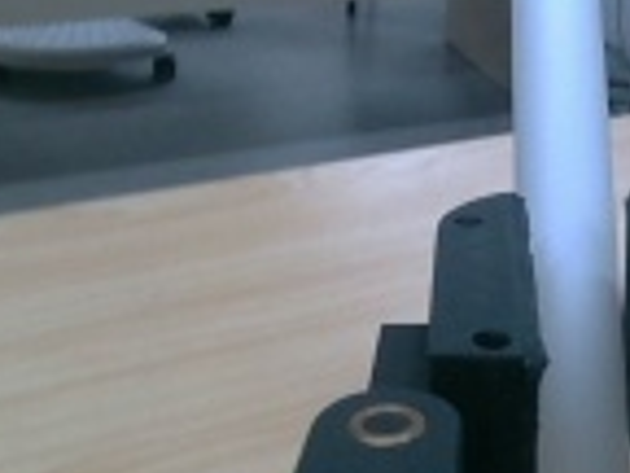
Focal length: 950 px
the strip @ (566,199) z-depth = 12 cm
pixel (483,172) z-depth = 52 cm
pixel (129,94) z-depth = 198 cm
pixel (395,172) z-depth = 52 cm
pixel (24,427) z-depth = 36 cm
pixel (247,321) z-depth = 41 cm
